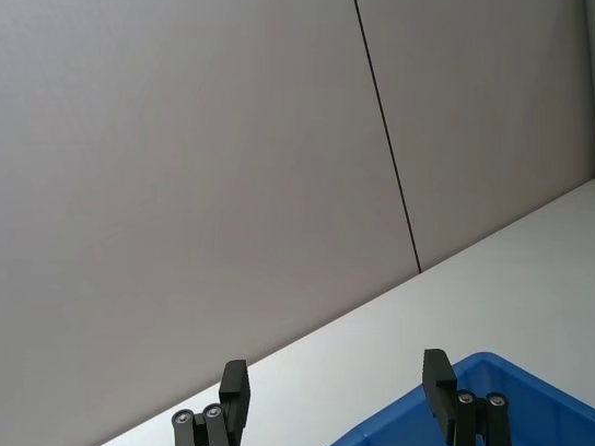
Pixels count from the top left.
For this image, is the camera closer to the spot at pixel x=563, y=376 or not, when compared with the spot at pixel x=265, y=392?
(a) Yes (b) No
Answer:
a
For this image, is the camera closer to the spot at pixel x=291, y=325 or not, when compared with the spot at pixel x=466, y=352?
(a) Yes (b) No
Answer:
b
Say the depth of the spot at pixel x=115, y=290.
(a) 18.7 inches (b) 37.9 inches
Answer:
a
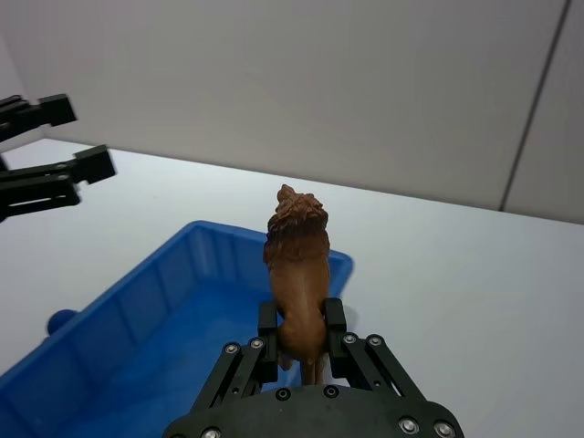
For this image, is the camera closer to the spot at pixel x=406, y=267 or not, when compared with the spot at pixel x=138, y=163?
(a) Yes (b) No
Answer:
a
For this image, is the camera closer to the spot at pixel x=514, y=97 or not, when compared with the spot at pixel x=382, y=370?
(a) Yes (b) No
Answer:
b
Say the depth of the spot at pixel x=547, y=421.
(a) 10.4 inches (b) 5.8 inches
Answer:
a
